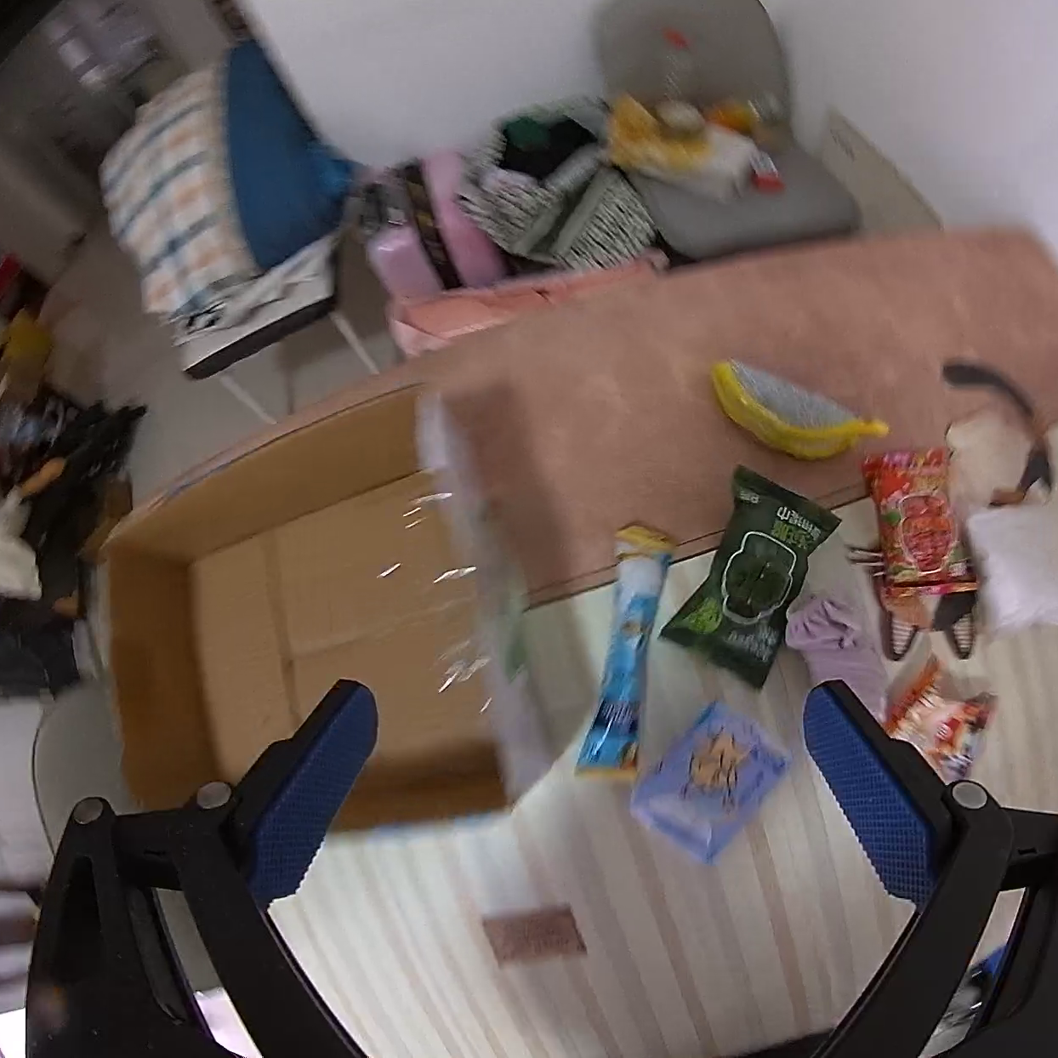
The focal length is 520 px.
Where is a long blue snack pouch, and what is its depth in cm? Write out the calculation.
Location: (643, 553)
Edge pixels: (605, 772), (646, 529)
Size in pixels = sqrt((646 - 605)**2 + (772 - 529)**2) = 246 px
Real size ~ 17.0 cm
Distance from the camera = focal length * real size / size in pixels = 520 * 17.0 / 246 = 35.9 cm
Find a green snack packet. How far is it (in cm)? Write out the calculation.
Location: (733, 618)
Edge pixels: (710, 661), (790, 491)
Size in pixels = sqrt((790 - 710)**2 + (661 - 491)**2) = 188 px
Real size ~ 12.5 cm
Distance from the camera = focal length * real size / size in pixels = 520 * 12.5 / 188 = 34.6 cm
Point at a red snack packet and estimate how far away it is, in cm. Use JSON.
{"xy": [926, 556], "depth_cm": 32.5}
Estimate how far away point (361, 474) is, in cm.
35.7
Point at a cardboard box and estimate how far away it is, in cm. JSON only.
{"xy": [331, 553], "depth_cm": 37.9}
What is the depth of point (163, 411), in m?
1.41
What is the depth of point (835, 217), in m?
0.76
